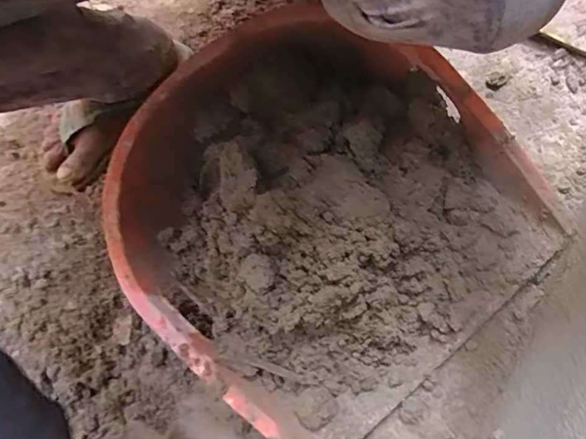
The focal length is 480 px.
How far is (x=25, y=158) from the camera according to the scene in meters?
0.765

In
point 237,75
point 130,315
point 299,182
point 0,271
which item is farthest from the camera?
point 0,271

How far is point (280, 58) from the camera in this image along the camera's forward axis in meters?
0.544

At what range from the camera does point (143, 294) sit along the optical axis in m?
0.534

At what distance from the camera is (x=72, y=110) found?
0.723 meters

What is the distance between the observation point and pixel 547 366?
0.343 meters

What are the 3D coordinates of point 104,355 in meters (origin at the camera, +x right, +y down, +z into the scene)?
(-0.217, 0.164, 0.639)

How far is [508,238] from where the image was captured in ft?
1.618

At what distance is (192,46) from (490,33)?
23.06 inches

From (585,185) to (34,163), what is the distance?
73.3 cm

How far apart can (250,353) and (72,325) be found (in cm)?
26.4

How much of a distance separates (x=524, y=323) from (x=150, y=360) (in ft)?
1.412

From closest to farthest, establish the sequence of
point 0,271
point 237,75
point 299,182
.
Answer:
point 299,182 < point 237,75 < point 0,271

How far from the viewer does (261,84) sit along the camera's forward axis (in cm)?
54.2

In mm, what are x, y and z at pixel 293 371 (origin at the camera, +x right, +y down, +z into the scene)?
(5, 158, 509)

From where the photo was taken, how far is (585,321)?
30.5 cm

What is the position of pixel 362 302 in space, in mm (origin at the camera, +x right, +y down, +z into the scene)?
(72, 83, 475)

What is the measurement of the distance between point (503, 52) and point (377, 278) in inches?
15.11

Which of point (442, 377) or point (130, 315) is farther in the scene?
point (130, 315)

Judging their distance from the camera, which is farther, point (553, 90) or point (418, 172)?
point (553, 90)

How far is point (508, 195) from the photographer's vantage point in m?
0.497

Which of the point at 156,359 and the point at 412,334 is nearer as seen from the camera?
the point at 412,334

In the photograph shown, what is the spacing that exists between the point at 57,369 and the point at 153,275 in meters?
0.185
